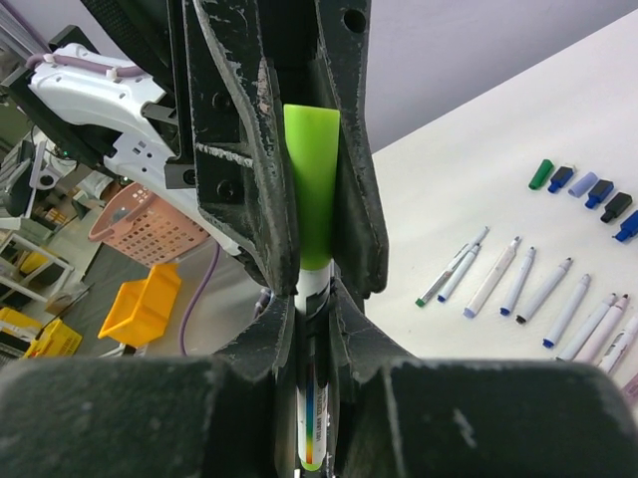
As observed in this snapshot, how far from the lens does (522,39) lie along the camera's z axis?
2.074 feet

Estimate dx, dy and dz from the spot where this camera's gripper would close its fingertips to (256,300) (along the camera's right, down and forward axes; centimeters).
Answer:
(-10.6, 8.7, 52.7)

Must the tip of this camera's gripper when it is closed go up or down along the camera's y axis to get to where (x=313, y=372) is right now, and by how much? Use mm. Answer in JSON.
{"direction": "down", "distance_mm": 24}

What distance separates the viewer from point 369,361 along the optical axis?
0.238 feet

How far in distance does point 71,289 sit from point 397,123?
4.358m

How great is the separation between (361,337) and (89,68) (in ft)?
1.191

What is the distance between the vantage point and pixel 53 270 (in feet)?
14.312

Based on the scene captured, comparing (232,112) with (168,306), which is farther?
(168,306)

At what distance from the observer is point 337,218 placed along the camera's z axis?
9.7 cm

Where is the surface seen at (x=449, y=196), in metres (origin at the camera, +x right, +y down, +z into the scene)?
(0.186, -0.062, 0.554)

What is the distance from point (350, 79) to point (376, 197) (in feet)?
0.126

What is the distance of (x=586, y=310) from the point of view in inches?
14.16

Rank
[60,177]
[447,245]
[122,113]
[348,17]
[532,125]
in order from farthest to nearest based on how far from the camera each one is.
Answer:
[60,177]
[532,125]
[447,245]
[122,113]
[348,17]

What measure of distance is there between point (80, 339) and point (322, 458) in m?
3.690

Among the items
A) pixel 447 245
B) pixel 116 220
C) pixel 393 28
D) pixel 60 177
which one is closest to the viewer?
pixel 447 245

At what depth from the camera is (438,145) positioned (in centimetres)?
63.8

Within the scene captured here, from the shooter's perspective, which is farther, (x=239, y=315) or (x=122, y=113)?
(x=239, y=315)

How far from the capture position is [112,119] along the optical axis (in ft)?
1.097

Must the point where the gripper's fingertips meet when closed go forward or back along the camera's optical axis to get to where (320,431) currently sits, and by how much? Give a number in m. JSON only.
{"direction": "back", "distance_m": 0.021}

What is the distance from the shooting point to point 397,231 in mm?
574

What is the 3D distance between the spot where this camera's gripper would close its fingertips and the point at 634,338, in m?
0.328

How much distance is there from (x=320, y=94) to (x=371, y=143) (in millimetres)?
697

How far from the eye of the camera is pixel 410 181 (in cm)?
62.6

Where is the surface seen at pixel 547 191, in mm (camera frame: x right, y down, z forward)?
(273, -58, 461)

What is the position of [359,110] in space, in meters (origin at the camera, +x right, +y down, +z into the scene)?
(0.010, -0.033, 0.099)

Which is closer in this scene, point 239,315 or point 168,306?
point 239,315

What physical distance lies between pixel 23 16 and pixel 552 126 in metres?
0.832
